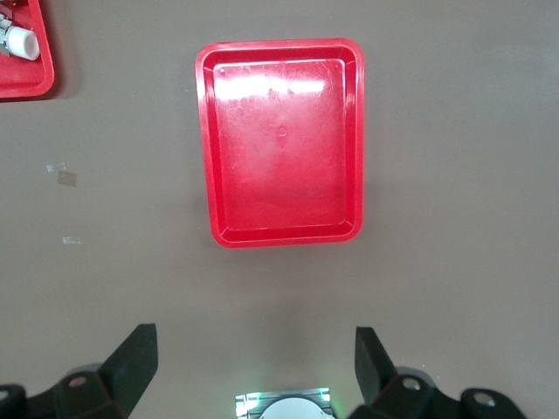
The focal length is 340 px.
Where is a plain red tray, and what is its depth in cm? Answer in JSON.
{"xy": [280, 102], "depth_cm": 56.3}
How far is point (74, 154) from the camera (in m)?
0.569
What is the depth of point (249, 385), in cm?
69.2
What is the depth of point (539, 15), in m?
0.549
